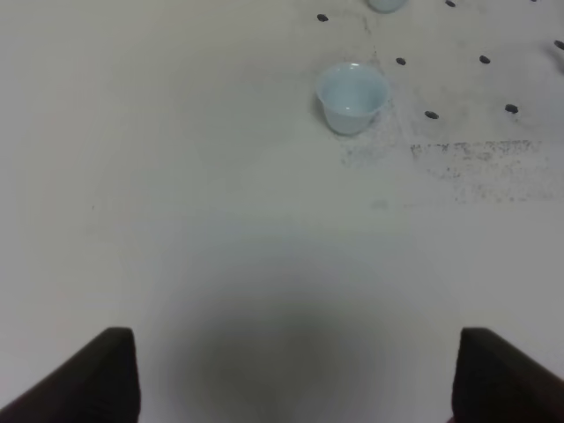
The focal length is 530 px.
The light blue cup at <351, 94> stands 0.038 metres high.
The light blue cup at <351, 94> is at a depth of 0.449 metres.
